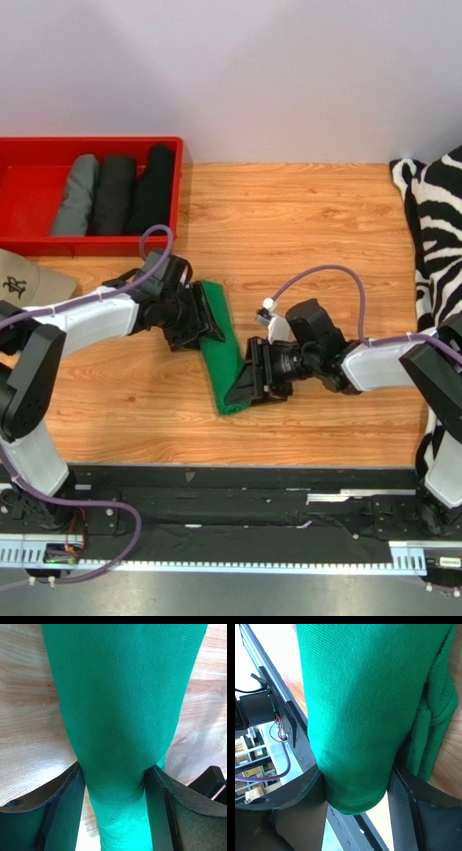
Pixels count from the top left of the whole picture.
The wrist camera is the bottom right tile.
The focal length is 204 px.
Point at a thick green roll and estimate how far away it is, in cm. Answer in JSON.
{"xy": [363, 709], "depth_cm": 9.1}
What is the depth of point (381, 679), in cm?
8.4
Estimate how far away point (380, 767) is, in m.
0.11
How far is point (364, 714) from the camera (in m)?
0.09
